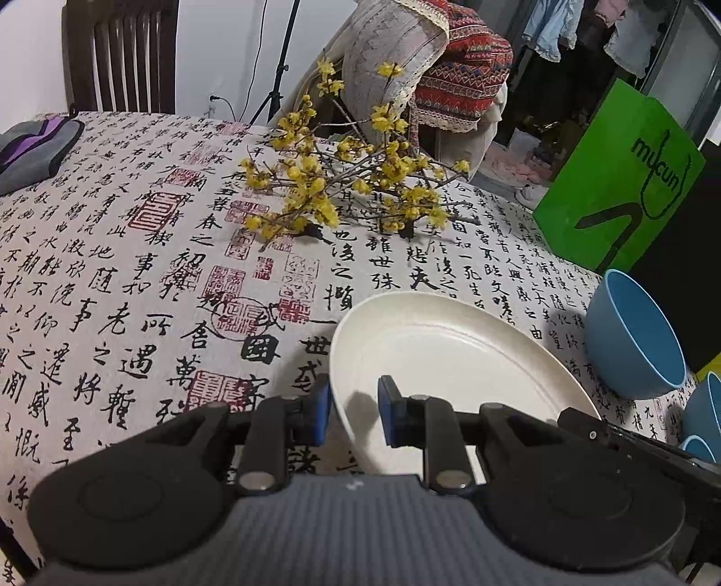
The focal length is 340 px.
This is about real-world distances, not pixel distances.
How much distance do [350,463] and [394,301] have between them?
107 mm

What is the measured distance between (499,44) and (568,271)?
0.758 meters

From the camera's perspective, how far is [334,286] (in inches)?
10.32

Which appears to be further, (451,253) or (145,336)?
(451,253)

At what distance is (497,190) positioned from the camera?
2446mm

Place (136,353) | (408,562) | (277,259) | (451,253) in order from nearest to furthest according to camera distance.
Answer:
(408,562), (136,353), (277,259), (451,253)

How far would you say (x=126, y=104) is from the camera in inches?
23.38

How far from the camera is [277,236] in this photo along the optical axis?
0.922ft

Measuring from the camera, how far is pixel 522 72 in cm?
212.7

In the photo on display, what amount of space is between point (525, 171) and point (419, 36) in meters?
2.937

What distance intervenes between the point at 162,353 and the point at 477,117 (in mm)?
916

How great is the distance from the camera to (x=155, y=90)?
68.5cm

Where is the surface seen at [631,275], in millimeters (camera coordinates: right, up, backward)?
(466, 41, -430)

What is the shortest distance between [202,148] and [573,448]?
42.8 centimetres

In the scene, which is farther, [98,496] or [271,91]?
[271,91]

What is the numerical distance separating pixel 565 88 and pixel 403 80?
9.065ft

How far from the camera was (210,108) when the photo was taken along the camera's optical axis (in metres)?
1.196

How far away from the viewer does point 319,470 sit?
0.555ft

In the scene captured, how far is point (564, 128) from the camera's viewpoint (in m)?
2.851

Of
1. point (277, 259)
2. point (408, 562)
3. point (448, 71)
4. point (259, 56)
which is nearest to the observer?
point (408, 562)

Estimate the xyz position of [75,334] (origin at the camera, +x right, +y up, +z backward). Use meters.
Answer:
(-0.189, -0.024, -0.167)

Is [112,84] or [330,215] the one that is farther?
[112,84]

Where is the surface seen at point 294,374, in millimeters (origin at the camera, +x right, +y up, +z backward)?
(-39, -47, -204)
